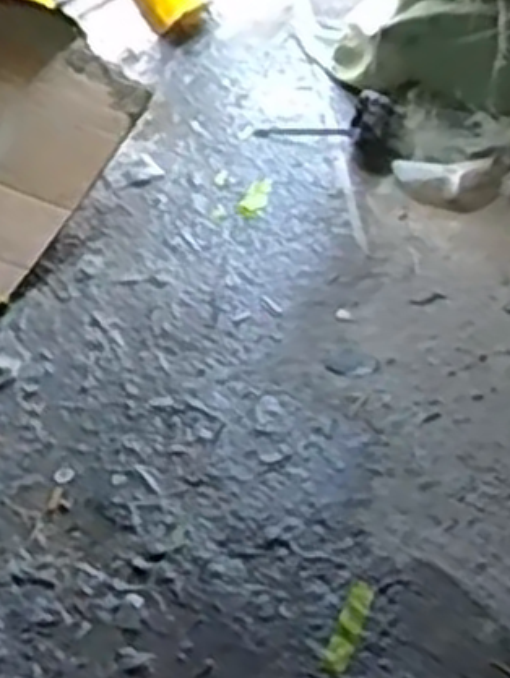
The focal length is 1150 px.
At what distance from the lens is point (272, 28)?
6.165ft

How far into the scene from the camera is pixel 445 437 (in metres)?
1.245

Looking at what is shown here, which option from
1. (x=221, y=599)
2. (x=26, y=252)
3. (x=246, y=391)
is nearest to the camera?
(x=221, y=599)

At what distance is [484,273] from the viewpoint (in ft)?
4.713

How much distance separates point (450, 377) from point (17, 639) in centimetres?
55.1

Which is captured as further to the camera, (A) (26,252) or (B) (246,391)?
(A) (26,252)

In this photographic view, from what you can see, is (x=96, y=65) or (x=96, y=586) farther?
(x=96, y=65)

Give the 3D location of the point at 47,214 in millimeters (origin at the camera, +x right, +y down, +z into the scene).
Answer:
(-265, -160, 1513)

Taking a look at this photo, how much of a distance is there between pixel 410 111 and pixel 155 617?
0.828 meters

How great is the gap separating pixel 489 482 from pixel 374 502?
0.124 metres

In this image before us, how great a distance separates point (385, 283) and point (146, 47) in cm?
69.3

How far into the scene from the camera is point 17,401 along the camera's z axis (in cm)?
134.2

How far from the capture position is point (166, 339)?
1.394 m

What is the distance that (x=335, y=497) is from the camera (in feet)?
3.943

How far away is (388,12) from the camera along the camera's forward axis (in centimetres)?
164.7

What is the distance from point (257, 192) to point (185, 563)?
0.612m

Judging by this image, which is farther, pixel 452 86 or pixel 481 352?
pixel 452 86

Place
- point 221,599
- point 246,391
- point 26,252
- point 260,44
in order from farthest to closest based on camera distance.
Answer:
1. point 260,44
2. point 26,252
3. point 246,391
4. point 221,599

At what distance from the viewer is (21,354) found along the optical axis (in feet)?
4.575

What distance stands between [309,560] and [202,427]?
21.8 centimetres

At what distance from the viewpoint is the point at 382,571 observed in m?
1.138

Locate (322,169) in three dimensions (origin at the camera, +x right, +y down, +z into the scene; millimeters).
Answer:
(95, -237, 1609)

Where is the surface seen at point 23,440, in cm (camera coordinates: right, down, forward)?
(-25.6, 11.3, 129.8)
